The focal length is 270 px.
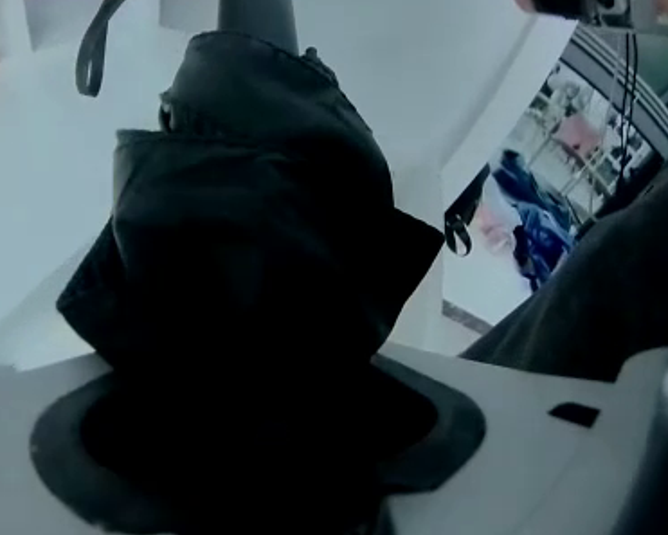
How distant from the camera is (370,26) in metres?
0.540

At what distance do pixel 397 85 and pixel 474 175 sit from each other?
0.354m

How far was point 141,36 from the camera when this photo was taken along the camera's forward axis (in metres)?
0.298

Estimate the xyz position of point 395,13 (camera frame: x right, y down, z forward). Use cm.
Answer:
(19.5, -60.1, 50.7)

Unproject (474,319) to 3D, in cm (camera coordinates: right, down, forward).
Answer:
(83.9, 32.7, 165.7)

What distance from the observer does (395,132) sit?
2.488 feet

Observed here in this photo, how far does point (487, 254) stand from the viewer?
53.79 inches

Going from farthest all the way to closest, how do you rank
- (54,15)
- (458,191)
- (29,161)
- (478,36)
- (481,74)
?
(458,191), (481,74), (478,36), (54,15), (29,161)

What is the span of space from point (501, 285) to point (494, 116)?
1082 mm

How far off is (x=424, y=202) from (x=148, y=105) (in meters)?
0.792

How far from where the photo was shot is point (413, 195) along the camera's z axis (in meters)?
0.861

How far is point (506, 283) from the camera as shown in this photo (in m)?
1.479

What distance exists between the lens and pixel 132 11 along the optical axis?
0.978 feet

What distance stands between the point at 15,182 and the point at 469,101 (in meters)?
0.899

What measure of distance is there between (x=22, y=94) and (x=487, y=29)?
0.907 meters

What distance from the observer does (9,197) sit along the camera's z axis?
0.353 ft

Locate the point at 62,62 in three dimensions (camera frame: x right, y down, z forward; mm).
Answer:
(-372, -280, 186)

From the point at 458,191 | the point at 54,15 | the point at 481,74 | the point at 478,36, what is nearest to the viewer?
the point at 54,15

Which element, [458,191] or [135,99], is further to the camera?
[458,191]

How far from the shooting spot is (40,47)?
0.569 feet

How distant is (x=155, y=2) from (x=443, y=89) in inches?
28.69

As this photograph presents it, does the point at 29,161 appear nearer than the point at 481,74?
Yes
